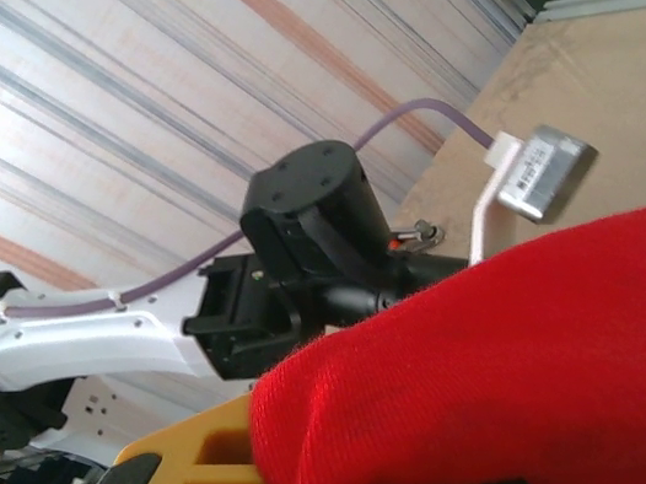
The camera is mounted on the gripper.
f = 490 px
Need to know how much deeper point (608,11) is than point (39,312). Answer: 28 centimetres
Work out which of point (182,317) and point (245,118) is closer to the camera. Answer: point (182,317)
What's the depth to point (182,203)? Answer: 76 centimetres
